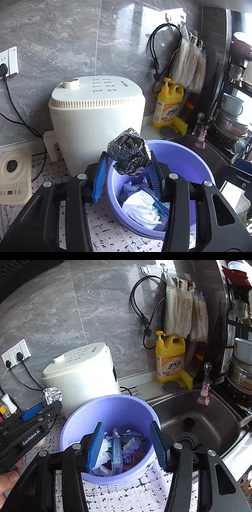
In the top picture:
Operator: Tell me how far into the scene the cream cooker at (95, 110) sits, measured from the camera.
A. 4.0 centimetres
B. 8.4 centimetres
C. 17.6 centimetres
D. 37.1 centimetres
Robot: C
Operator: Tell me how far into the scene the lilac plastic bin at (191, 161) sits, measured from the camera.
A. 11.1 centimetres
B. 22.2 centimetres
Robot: B
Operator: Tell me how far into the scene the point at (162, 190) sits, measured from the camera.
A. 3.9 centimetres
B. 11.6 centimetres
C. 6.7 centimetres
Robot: C
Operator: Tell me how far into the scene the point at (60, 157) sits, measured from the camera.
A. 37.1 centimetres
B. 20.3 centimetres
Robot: A
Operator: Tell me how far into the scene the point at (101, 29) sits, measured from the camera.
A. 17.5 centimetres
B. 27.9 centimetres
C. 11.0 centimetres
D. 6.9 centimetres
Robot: B
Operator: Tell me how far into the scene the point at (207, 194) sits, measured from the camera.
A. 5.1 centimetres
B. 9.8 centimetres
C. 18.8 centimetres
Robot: A
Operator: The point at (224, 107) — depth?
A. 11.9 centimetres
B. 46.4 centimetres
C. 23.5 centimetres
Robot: B
